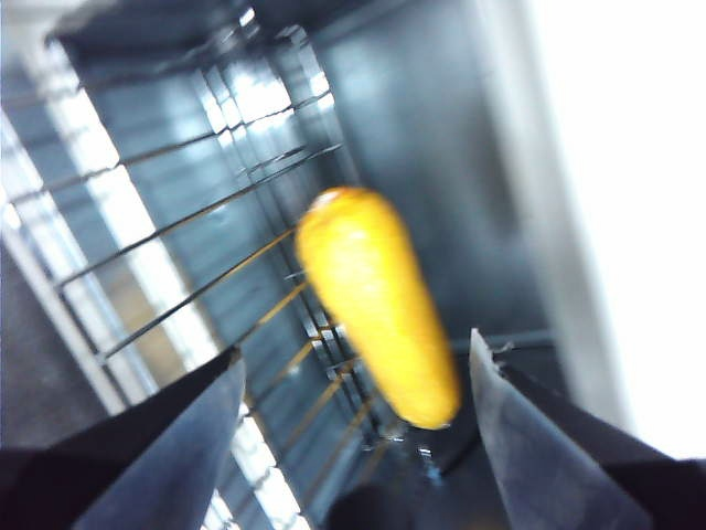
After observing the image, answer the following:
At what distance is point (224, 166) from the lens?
0.268m

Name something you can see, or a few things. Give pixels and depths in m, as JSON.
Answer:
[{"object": "corn", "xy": [374, 304], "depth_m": 0.215}]

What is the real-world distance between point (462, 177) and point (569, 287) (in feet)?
0.557

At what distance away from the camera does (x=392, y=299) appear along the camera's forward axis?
215 mm

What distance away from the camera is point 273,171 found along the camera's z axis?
0.944ft

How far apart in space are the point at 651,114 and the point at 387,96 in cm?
18.1

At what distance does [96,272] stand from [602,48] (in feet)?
0.656

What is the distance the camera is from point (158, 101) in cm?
23.6

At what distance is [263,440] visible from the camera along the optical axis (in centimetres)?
8.3

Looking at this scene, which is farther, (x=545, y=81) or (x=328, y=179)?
(x=328, y=179)

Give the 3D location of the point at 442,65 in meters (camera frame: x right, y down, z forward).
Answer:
(0.044, -0.108, 0.272)

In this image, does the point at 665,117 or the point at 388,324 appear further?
the point at 388,324

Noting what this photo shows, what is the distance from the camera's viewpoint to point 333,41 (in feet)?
0.931

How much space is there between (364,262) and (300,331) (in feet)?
0.371

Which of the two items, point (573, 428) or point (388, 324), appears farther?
point (388, 324)

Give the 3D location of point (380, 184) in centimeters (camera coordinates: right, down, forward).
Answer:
(1.2, -5.0, 31.5)

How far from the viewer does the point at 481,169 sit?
0.953 feet

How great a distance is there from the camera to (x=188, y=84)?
0.826ft
